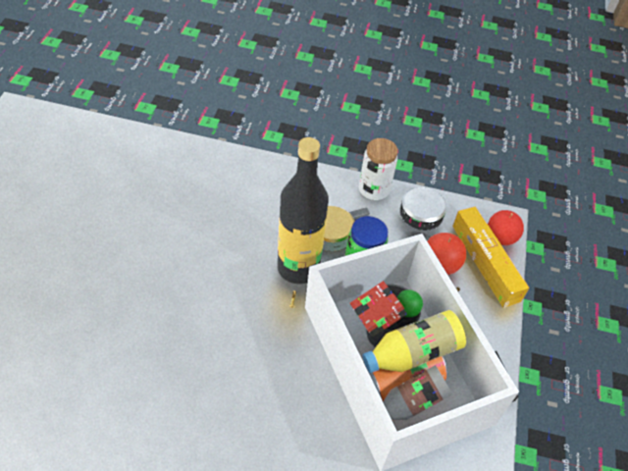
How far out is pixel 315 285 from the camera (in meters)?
1.075

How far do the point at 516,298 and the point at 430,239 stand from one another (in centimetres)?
18.0

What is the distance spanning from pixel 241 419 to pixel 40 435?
28.8 cm

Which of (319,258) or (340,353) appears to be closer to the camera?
(340,353)

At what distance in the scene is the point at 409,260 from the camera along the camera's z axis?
1.167 m

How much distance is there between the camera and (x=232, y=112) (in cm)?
280.5

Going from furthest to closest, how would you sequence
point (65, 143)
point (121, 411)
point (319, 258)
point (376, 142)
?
point (65, 143) → point (376, 142) → point (319, 258) → point (121, 411)

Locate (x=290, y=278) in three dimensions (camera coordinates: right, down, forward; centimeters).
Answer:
(-4.0, 7.4, 119.2)

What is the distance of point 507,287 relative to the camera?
117.0 cm

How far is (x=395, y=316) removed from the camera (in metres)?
1.028

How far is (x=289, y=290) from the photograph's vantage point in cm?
119.2

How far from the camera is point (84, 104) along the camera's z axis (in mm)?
2771

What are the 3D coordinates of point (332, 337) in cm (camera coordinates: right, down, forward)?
(2.8, 15.7, 106.4)

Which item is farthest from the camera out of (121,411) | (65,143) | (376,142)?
(65,143)

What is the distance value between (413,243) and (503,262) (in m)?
0.188

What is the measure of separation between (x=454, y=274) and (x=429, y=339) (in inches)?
10.40

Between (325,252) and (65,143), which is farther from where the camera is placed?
(65,143)

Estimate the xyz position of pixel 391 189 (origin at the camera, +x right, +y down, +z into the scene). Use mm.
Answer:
(151, -90, 1352)

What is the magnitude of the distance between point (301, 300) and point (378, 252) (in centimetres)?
16.7

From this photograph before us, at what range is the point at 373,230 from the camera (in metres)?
1.146

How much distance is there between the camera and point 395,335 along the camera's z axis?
39.67 inches

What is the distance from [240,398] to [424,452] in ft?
0.948
